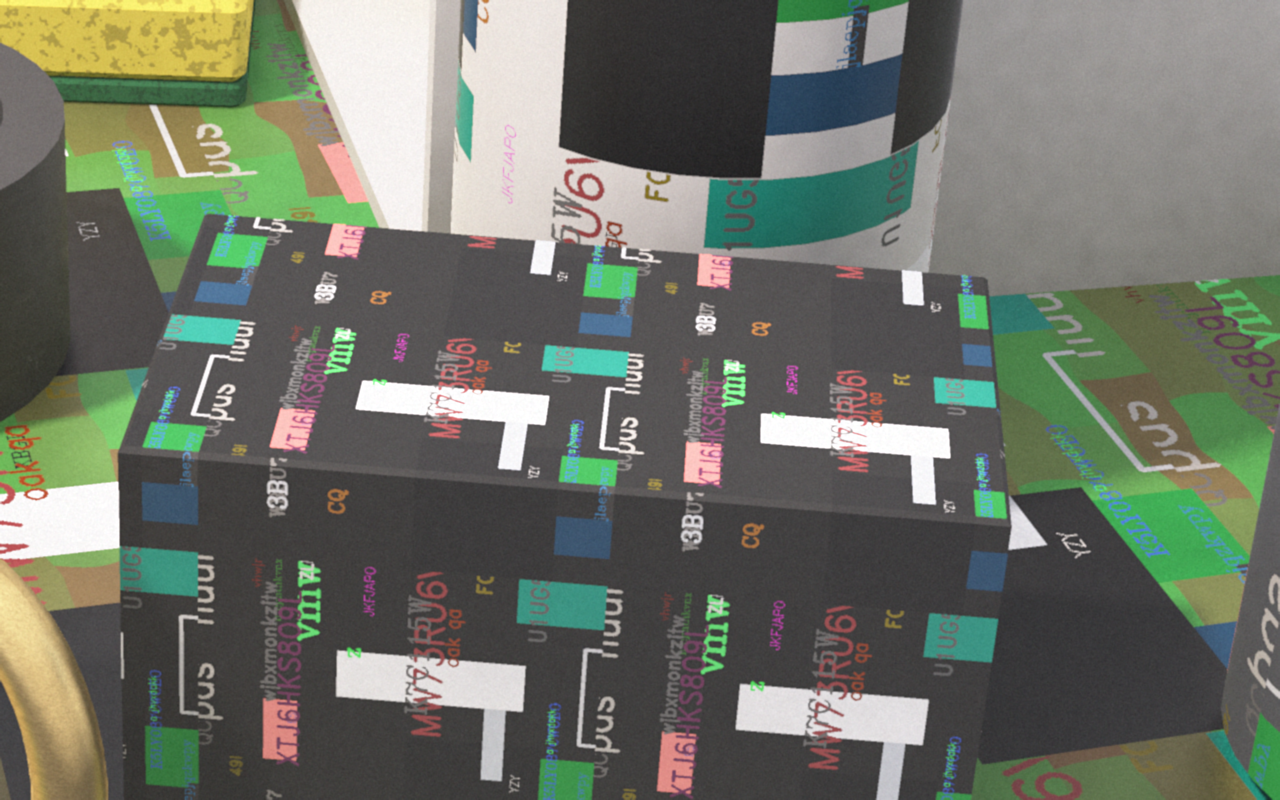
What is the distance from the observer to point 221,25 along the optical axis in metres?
0.714

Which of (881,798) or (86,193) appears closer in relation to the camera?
(881,798)

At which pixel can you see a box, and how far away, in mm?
(557, 524), 453 mm

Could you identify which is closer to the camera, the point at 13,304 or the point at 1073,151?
the point at 13,304

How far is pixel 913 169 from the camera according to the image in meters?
0.554

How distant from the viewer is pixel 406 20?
762 mm

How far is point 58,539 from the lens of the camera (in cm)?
56.9

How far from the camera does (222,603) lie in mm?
463

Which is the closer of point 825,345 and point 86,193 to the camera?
point 825,345

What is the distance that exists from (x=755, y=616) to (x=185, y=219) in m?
0.255

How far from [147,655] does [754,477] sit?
0.093 m

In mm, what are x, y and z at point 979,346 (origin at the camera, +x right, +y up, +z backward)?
(52, 8, -492)

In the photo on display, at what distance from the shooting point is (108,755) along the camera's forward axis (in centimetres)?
51.6

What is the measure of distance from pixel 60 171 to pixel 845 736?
215 millimetres

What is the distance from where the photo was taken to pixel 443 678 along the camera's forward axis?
46.7 cm

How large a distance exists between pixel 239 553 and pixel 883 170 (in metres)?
0.146

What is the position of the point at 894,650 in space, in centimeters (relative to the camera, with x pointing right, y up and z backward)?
(3.7, -3.6, -46.1)

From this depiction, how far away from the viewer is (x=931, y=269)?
66.5 centimetres
